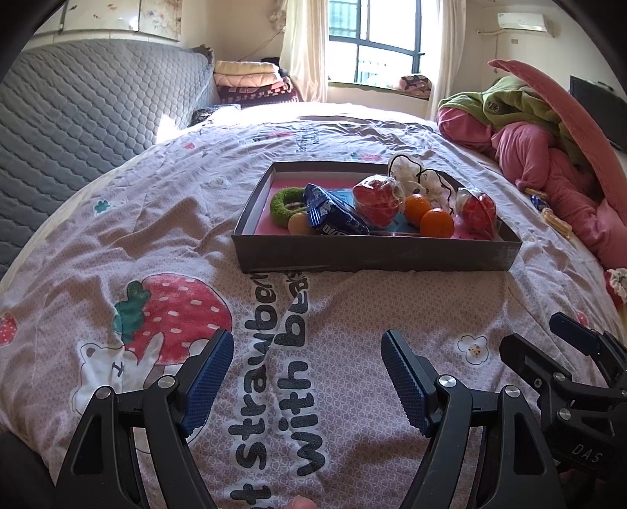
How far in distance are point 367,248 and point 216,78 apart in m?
1.97

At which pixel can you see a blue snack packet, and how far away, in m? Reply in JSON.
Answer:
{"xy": [333, 213], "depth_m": 0.195}

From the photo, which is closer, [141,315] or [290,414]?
[290,414]

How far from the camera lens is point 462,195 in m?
0.24

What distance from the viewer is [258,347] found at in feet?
0.49

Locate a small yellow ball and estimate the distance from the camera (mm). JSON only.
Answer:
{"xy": [297, 224], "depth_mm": 219}

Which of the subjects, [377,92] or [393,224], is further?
[377,92]

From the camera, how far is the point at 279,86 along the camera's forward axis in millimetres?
1482

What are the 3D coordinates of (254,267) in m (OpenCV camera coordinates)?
(-0.050, -0.001, 0.213)

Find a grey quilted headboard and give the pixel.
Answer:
(78, 117)

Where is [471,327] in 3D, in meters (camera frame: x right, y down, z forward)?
(0.134, 0.049, 0.164)

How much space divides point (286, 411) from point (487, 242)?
22.5 centimetres

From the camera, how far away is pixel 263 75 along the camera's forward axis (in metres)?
1.38

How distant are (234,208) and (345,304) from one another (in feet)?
0.66

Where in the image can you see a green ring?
(283, 201)

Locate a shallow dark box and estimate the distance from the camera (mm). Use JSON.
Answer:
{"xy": [376, 255], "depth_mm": 201}

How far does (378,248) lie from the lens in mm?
197

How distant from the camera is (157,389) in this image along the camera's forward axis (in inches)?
2.51

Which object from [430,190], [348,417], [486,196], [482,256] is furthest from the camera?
[430,190]

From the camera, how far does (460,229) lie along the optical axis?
10.12 inches

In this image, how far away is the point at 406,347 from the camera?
96mm

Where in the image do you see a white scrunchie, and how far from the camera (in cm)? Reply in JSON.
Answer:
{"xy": [419, 176], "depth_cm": 28.8}

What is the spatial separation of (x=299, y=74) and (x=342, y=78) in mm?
1047
